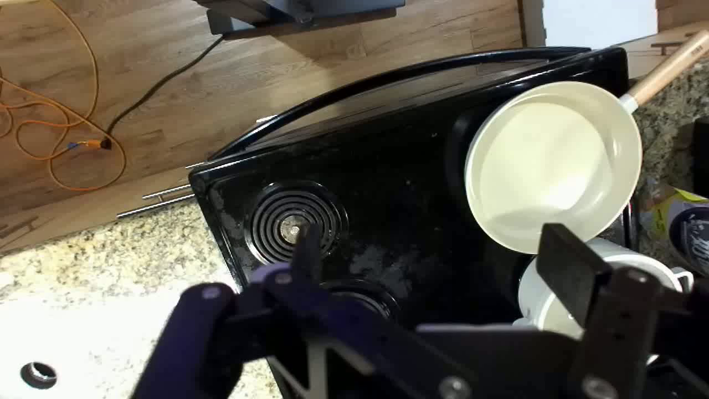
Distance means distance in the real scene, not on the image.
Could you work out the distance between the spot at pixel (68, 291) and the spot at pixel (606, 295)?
92.6 cm.
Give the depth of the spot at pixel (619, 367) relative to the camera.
7.5 cm.
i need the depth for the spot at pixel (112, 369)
83.3 cm.
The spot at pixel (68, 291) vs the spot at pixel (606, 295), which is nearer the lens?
The spot at pixel (606, 295).
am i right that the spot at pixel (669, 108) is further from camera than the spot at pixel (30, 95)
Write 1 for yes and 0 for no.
0
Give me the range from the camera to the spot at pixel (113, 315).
79.7 cm.
